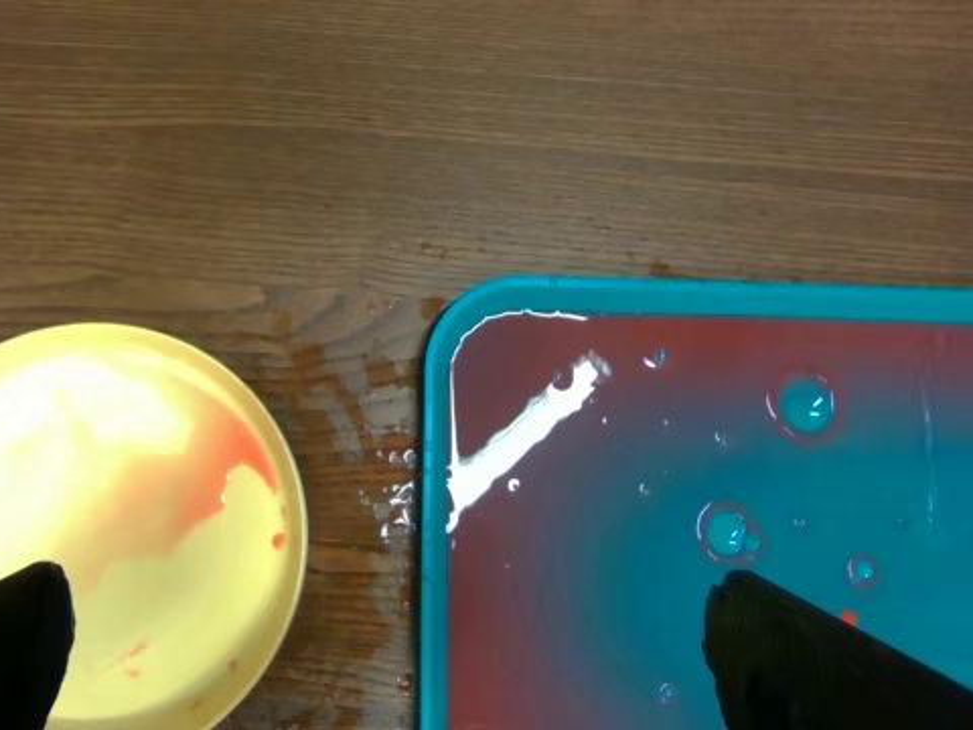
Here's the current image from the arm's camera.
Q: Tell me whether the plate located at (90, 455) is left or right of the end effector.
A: left
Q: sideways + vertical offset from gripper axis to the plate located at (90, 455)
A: left 13.9 centimeters / down 9.8 centimeters
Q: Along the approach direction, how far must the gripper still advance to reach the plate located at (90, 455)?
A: 18.3 centimeters
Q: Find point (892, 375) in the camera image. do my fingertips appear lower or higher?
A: lower
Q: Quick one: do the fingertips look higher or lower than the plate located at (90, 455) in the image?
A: lower
